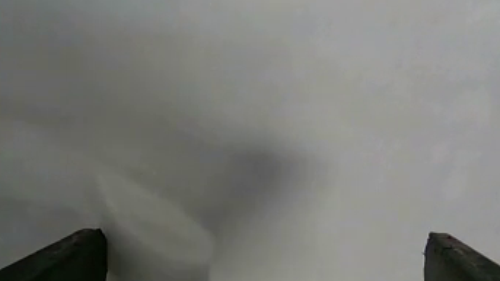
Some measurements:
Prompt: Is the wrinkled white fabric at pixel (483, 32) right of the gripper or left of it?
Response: right

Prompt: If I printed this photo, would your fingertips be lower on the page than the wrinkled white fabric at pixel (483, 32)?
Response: yes

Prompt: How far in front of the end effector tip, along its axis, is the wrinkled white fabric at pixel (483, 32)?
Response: 3.6 inches

